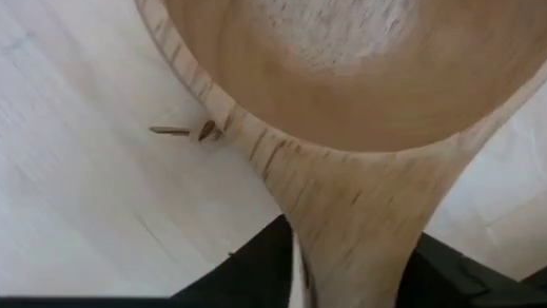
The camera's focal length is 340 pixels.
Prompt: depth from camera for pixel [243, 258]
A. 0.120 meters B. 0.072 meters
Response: B. 0.072 meters

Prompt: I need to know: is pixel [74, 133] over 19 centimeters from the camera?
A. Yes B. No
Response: B. No

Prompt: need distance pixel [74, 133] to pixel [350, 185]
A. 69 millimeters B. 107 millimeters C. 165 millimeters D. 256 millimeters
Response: B. 107 millimeters

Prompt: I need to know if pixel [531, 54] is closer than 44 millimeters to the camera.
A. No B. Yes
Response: A. No

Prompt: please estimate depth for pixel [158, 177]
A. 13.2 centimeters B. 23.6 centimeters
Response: A. 13.2 centimeters

